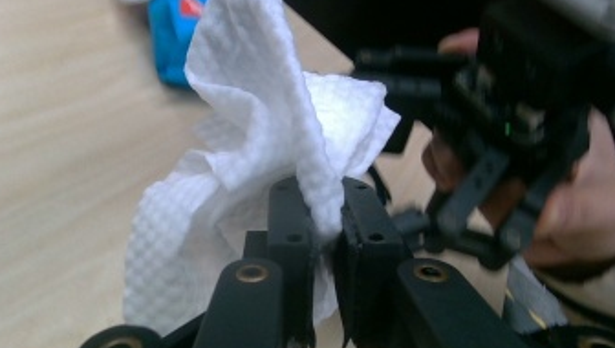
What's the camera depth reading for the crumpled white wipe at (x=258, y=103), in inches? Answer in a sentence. The depth at the crumpled white wipe at (x=258, y=103) is 4.1 inches.
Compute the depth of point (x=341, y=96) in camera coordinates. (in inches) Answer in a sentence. The distance between the lens and point (x=341, y=96) is 4.7 inches.
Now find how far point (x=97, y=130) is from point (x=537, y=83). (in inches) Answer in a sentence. A straight line from point (x=537, y=83) to point (x=97, y=130) would be 9.8 inches long.
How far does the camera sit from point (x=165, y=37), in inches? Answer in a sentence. The range from the camera to point (x=165, y=37) is 11.8 inches.
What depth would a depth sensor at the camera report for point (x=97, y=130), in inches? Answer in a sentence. The camera is separated from point (x=97, y=130) by 10.2 inches.
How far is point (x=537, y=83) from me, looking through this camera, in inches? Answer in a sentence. Seen from the camera, point (x=537, y=83) lies at a depth of 6.2 inches.
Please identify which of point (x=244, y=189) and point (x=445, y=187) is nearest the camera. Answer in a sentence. Of point (x=244, y=189) and point (x=445, y=187), the lower depth value goes to point (x=244, y=189).
